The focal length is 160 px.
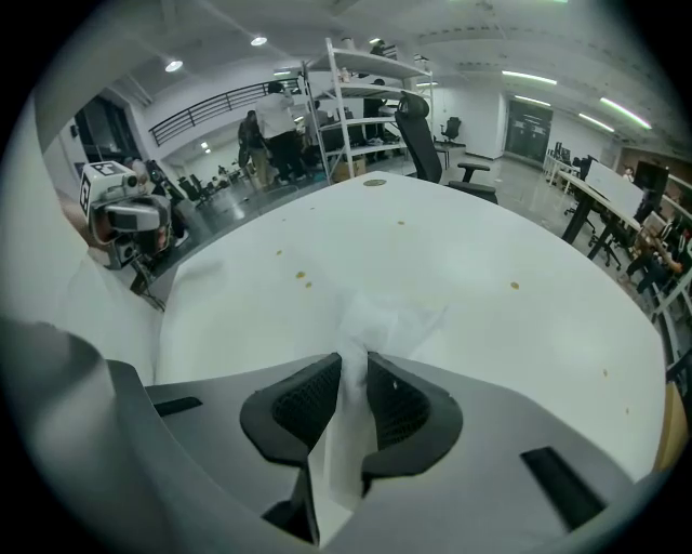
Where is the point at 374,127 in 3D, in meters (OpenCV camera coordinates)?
(0.361, -2.614, 2.264)

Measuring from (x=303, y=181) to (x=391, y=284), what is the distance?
3.000m

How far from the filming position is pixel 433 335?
0.117 metres

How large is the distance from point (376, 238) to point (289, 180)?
327.0cm

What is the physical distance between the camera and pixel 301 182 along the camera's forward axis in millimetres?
2474

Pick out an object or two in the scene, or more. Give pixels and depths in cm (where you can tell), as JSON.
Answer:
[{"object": "chair", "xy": [423, 134], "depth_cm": 81.2}, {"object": "table", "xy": [508, 335]}, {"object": "shelf rack", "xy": [356, 102]}, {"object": "tissue", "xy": [382, 319], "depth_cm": 12.8}]

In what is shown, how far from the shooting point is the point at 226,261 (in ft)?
0.798

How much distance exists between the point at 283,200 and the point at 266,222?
217.7 cm

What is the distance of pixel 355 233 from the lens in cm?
23.0

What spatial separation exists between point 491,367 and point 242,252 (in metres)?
0.354

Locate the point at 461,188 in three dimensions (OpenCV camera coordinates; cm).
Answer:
(54.3, -44.6, 68.6)

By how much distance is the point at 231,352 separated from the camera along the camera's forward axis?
131mm

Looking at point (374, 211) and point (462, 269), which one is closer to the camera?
point (462, 269)

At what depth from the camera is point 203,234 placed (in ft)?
6.015

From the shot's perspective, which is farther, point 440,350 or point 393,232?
point 393,232

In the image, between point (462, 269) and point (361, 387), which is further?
point (462, 269)

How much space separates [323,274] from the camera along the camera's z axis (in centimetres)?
18.3

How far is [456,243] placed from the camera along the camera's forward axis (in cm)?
18.5
